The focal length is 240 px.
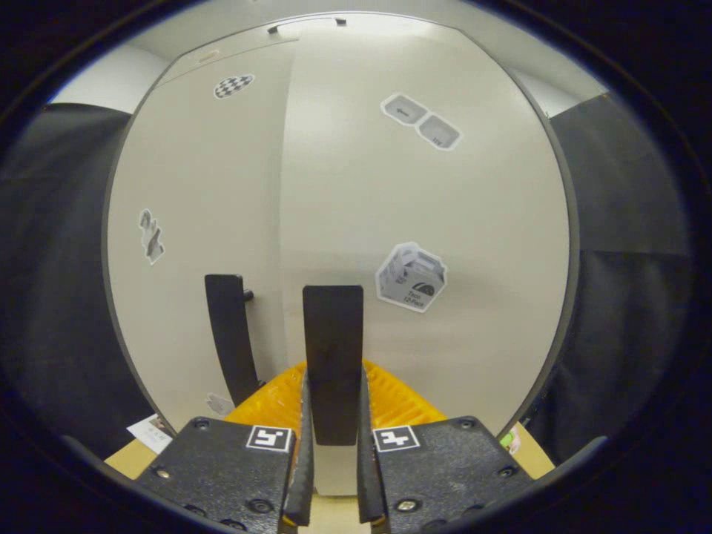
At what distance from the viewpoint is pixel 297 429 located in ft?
0.219

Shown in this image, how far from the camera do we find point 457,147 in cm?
15.4

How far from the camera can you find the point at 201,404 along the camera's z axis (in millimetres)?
193

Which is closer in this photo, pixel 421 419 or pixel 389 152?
pixel 421 419

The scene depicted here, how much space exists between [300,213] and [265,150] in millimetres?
77

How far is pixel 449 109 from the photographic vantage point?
0.151 m

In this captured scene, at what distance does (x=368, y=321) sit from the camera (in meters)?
0.166

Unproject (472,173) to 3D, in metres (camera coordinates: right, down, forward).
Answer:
(0.092, -0.082, 0.156)

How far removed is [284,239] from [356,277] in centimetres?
5.9

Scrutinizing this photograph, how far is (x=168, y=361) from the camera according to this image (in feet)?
0.605

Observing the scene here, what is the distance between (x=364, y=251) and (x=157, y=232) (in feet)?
0.653

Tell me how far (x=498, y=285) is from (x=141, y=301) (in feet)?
1.133

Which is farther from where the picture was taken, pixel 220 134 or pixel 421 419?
pixel 220 134

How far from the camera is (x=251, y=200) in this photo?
170 millimetres

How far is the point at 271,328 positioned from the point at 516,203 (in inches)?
9.29

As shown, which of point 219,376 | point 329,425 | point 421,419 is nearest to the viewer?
point 421,419

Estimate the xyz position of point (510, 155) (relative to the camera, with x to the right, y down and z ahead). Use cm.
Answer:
(13.8, -11.0, 15.4)

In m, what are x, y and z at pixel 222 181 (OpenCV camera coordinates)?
(-0.112, -0.085, 0.168)

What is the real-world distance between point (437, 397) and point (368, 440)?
0.489 ft

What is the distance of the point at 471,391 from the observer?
0.573ft

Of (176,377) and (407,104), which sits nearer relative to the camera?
(407,104)

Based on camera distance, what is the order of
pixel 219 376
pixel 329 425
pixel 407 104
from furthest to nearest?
pixel 219 376 > pixel 407 104 > pixel 329 425

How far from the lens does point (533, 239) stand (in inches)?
6.34
